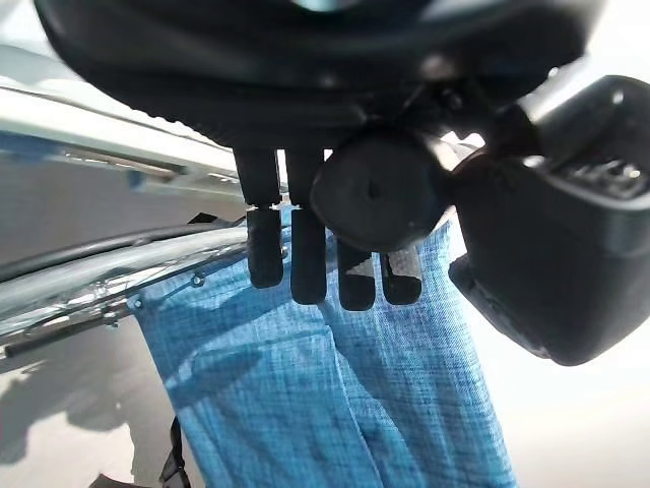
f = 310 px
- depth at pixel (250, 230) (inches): 5
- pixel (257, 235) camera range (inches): 5
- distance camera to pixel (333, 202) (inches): 3
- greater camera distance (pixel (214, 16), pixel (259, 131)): pixel (259, 131)
